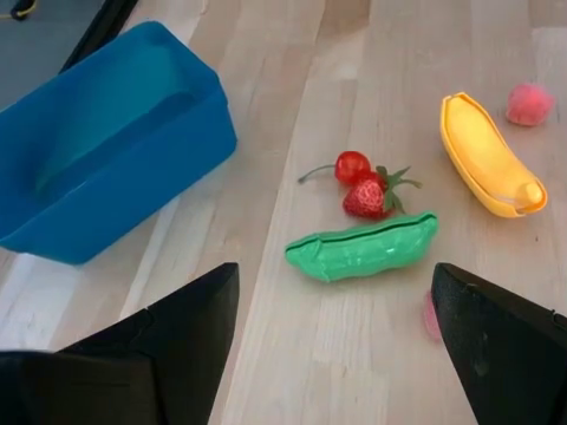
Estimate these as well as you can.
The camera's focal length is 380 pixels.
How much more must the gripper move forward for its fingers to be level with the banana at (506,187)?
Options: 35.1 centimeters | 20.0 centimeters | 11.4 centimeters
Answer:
11.4 centimeters
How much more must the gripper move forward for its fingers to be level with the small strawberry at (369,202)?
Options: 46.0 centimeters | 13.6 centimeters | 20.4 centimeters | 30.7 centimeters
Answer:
13.6 centimeters
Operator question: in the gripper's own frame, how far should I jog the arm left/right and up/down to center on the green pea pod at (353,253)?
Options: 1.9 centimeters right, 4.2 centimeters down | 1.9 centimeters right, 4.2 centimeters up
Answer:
1.9 centimeters right, 4.2 centimeters down
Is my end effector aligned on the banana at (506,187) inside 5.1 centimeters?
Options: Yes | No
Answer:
No
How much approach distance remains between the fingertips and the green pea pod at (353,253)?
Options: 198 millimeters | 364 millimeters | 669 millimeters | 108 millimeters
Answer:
108 millimeters
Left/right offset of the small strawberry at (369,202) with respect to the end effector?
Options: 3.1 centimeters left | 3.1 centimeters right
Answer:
3.1 centimeters right
